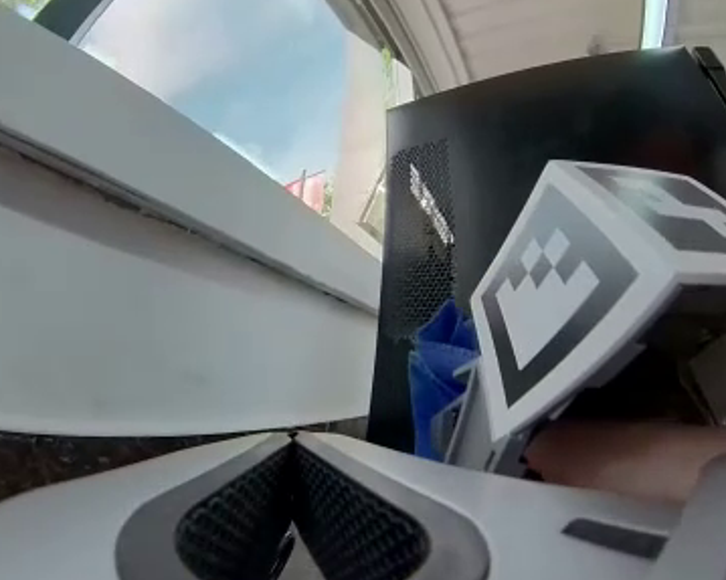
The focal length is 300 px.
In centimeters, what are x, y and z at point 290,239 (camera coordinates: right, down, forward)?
(-8.7, -6.2, 35.9)

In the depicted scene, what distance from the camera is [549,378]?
0.254 feet

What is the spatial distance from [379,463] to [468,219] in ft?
0.76

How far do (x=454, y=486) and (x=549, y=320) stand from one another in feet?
0.17

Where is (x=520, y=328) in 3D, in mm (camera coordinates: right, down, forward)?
(51, 12, 97)

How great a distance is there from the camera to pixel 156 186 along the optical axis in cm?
20.5

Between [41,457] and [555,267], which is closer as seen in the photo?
[555,267]

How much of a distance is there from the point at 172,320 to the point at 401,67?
249.5cm

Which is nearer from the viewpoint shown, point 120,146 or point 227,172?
point 120,146

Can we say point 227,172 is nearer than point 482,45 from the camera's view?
Yes

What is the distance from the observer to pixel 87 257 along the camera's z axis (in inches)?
6.97

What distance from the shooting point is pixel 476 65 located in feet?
8.27

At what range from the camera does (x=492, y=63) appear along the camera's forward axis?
2.48 m

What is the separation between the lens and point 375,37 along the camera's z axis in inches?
68.64

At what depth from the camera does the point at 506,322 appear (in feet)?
0.35

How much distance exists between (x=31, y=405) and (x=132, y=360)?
89 millimetres

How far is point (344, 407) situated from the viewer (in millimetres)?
502

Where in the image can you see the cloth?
[437,372]
